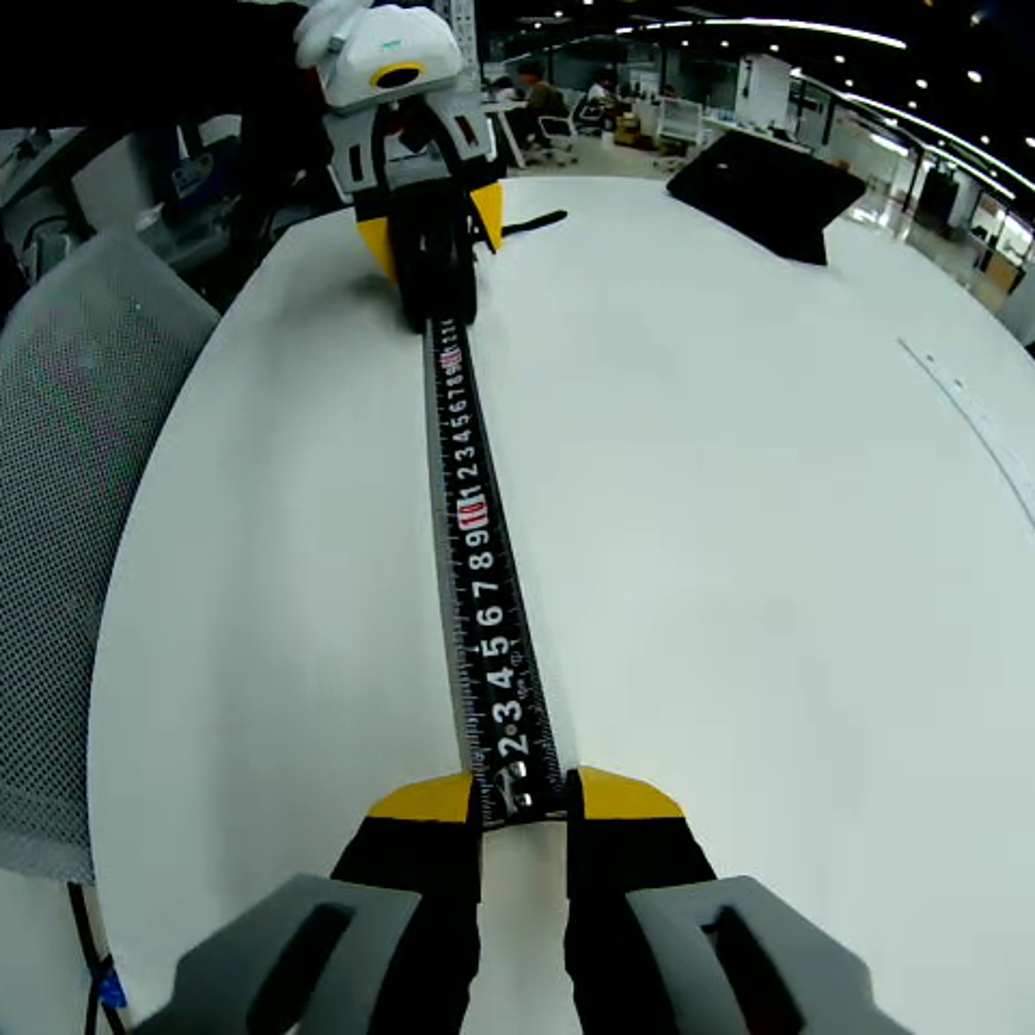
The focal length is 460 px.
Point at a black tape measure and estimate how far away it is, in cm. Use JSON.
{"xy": [505, 723], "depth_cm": 12.5}
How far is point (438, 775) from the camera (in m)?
0.129
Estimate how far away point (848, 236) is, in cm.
39.8
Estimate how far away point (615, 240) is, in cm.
31.0
